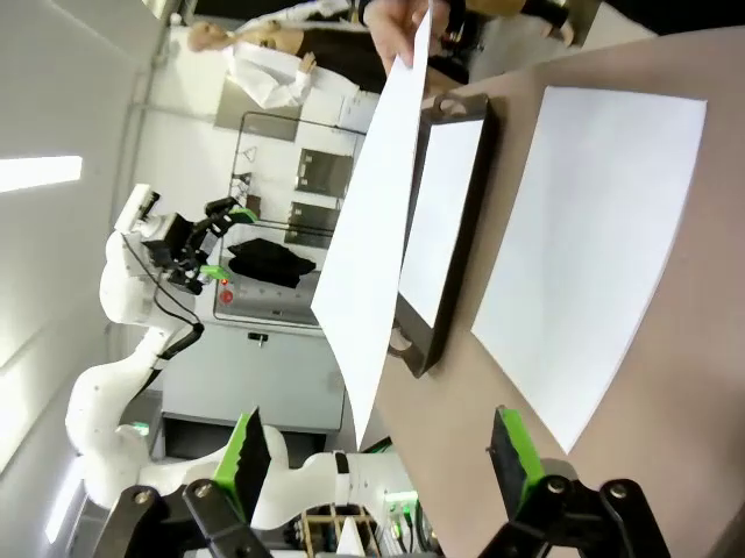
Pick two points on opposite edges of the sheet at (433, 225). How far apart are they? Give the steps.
True size ≈ 29.8 cm
Opposite edges: (415, 310), (457, 123)
Apparent size = √((457 - 415)² + (310 - 123)²) = 192 px
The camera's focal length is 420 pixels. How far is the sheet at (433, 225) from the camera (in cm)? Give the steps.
Depth = focal length × true size / apparent size = 420 × 29.8 / 192 = 65.2 cm
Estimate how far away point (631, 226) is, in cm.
27.4
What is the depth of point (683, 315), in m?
0.221
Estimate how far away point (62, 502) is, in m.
2.430
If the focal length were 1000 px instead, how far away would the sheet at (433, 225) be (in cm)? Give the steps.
Depth = focal length × true size / apparent size = 1000 × 29.8 / 192 = 155.2 cm
